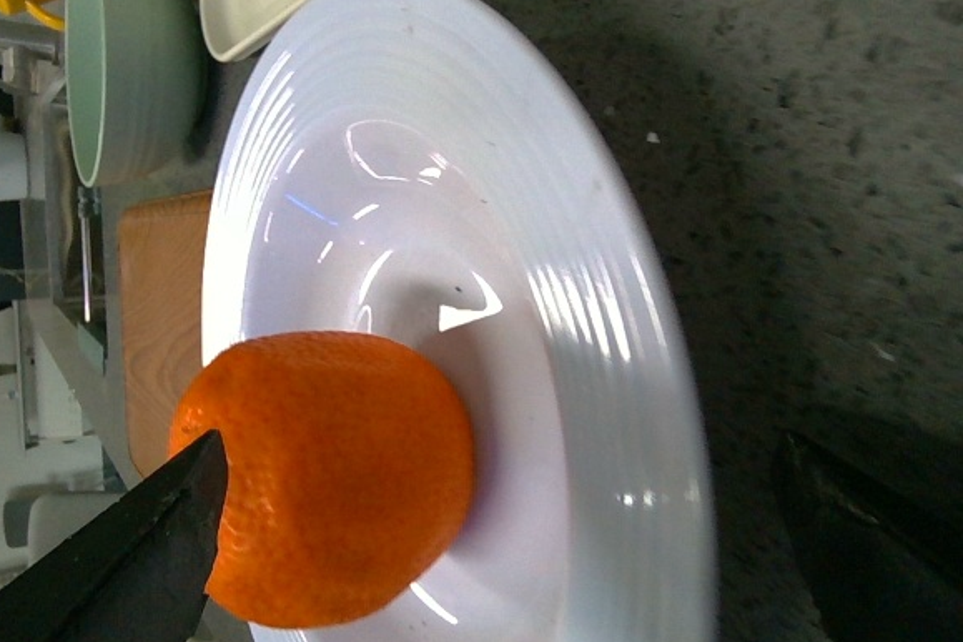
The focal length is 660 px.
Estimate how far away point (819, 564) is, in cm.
9.1
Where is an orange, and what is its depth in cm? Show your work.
Location: (343, 428)
Edge pixels: (292, 332), (366, 614)
Span in pixels = sqrt((366 - 292)^2 + (614 - 332)^2) = 292 px
Real span: about 6.8 cm
Distance from the camera = focal length * real span / span in pixels = 660 * 6.8 / 292 = 15.4 cm
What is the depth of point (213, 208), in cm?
23.2
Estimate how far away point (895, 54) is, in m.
0.09
